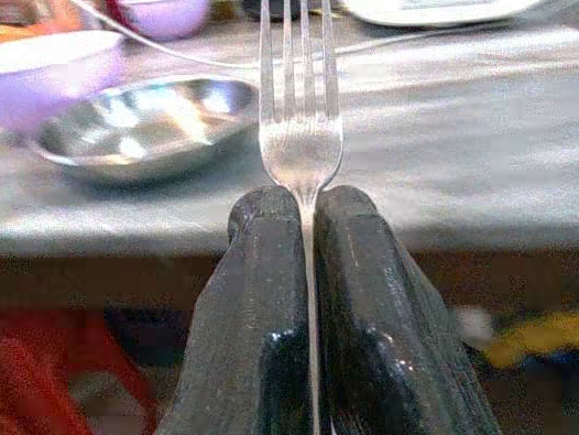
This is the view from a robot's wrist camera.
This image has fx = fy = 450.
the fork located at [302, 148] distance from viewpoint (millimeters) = 119
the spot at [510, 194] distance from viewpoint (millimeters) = 201
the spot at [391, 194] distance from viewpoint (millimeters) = 214
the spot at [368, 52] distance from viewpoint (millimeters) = 431
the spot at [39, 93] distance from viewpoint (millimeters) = 303
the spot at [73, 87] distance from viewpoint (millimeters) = 320
